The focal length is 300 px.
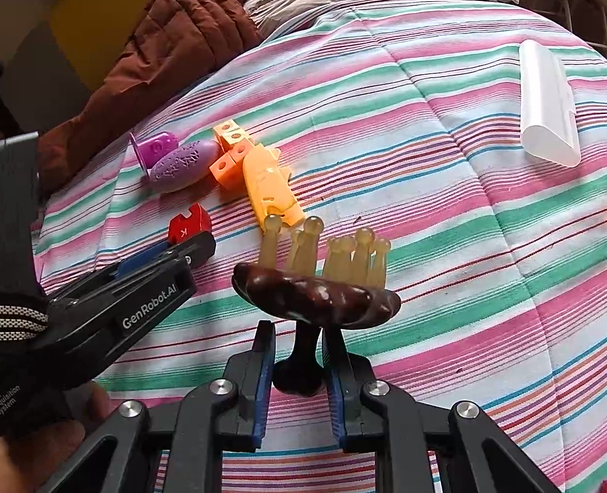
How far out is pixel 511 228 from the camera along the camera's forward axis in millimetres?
152

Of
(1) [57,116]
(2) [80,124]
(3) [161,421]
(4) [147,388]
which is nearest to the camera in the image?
(3) [161,421]

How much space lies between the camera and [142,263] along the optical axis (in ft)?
0.613

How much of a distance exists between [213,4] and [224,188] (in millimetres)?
331

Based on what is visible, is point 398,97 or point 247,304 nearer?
point 247,304

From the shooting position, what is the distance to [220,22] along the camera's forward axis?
32.1cm

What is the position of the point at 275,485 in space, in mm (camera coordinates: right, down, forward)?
(-15, 133, 127)

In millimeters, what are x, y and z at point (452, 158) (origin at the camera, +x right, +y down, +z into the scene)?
(105, -62, 186)

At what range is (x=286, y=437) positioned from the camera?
0.140 metres

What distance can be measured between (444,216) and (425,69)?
0.166 meters

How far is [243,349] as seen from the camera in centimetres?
17.2

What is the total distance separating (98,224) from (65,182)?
176 millimetres

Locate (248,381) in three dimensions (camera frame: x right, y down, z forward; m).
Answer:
(-0.016, 0.040, 0.081)

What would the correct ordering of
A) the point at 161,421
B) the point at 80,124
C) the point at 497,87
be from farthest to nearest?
the point at 80,124 → the point at 497,87 → the point at 161,421

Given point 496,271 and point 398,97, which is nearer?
point 496,271

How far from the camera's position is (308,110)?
0.815 ft

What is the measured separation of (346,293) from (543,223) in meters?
0.154

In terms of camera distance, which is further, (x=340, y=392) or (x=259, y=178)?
(x=259, y=178)

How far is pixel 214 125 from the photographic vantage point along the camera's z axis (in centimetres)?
27.7

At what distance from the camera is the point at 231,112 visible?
0.279 m

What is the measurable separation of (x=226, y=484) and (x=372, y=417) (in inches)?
5.20

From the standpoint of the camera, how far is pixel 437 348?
13.9 centimetres

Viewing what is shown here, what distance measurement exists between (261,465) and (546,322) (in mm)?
180
